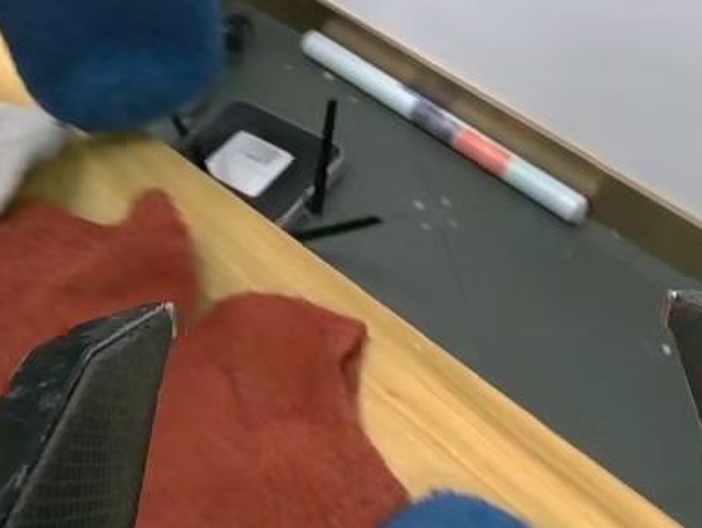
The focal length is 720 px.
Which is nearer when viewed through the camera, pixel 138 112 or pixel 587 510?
pixel 587 510

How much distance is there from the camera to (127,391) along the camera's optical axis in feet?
0.287

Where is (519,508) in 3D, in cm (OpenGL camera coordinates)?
(5.0, -7.2, -21.3)

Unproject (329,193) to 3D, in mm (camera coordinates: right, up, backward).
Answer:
(-34, 111, -1116)

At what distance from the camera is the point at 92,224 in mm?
262

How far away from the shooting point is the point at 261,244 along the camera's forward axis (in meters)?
0.263

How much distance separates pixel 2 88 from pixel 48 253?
10.7 centimetres

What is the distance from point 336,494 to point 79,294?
0.109 meters

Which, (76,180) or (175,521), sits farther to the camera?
(76,180)

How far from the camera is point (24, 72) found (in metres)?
0.269

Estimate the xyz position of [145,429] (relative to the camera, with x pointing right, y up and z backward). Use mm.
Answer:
(-27, -22, -94)

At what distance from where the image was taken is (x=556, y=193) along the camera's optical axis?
3.585 ft

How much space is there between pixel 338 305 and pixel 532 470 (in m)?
0.084

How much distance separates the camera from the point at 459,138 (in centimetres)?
115.3

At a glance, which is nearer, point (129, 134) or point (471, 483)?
point (471, 483)

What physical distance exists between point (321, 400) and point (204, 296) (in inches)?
2.24

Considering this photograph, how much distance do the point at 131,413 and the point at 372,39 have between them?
1.200 metres

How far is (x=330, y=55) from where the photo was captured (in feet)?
4.077

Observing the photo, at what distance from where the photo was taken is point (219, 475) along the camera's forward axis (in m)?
0.211

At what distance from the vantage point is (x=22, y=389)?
7.4 cm

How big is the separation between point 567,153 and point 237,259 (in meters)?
0.925
